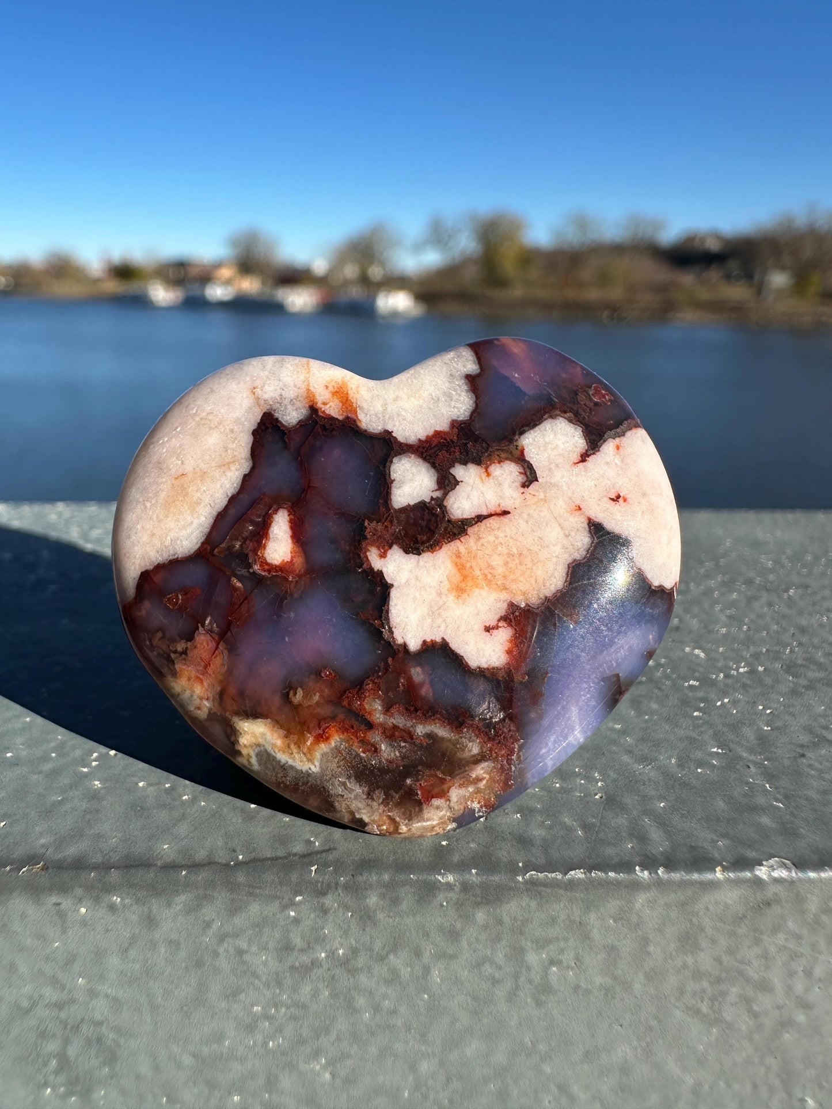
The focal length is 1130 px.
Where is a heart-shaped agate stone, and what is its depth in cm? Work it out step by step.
Location: (397, 574)
Edge pixels: (118, 591), (677, 556)
Apparent span = √((677 - 118)² + (591 - 556)²) = 560 px
True span ≈ 6.4 cm
Depth = focal length × true span / apparent span = 1130 × 6.4 / 560 = 12.9 cm
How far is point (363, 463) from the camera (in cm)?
13.0
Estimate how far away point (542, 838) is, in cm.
12.9
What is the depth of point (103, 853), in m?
0.125
